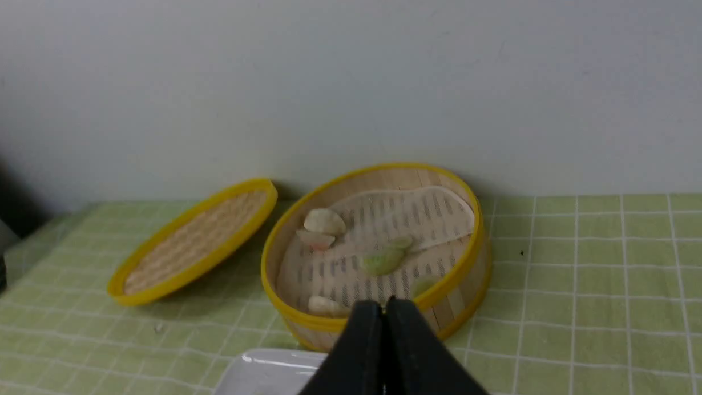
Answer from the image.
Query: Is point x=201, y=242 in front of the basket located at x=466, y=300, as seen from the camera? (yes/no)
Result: No
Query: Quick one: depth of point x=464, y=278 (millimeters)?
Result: About 507 millimeters
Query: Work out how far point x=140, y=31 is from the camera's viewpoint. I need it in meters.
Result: About 0.654 meters
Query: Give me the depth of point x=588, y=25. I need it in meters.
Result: About 0.482 meters
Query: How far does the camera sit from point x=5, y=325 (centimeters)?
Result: About 76.3 centimeters
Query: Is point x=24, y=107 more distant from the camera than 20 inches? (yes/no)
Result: Yes
